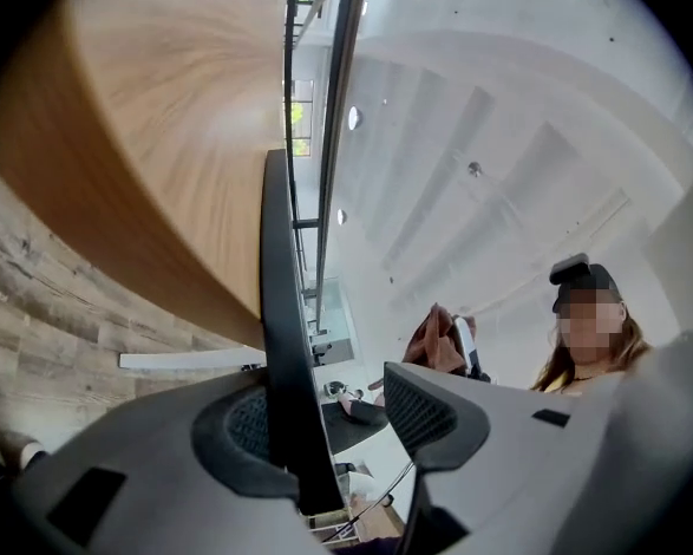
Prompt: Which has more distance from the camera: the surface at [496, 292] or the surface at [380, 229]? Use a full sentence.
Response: Given the surface at [380, 229] and the surface at [496, 292], the farther one from the lens is the surface at [380, 229].

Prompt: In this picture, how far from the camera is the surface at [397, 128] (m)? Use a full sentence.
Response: Along the camera's viewing axis, the surface at [397, 128] is 3.96 meters out.

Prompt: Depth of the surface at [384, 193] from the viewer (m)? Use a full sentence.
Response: Relative to the camera, the surface at [384, 193] sits at a depth of 5.34 meters.

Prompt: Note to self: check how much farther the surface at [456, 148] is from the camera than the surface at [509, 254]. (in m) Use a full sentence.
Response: How much farther the surface at [456, 148] is than the surface at [509, 254] from the camera: 0.52 meters.

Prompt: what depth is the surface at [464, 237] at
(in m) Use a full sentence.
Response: Measured from the camera, the surface at [464, 237] is 2.95 meters away.

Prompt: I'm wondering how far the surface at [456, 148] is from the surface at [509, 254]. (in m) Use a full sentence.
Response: Measured in 3D, the distance from the surface at [509, 254] to the surface at [456, 148] is 2.21 meters.

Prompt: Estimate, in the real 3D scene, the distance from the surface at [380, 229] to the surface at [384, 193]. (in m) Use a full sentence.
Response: Measured point to point, the surface at [380, 229] and the surface at [384, 193] are 1.24 meters apart.

